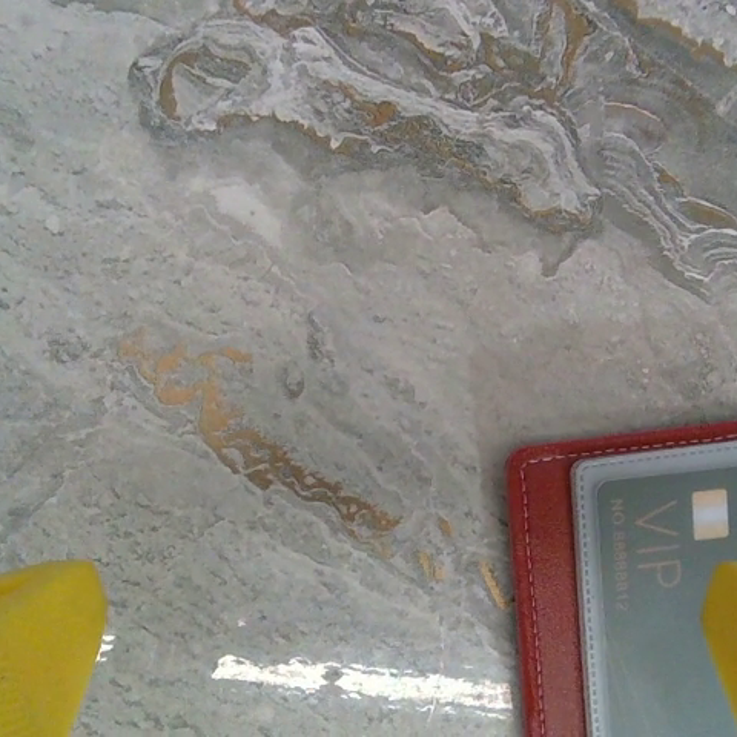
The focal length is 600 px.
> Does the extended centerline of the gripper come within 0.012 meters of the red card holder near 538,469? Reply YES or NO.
NO.
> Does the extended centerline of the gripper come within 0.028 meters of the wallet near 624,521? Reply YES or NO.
NO.
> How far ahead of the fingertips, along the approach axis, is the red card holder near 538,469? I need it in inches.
About 1.7 inches.
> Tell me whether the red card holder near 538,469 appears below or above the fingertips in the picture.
Above.
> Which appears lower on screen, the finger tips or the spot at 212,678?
The spot at 212,678.
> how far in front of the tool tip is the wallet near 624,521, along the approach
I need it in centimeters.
About 3.6 centimeters.
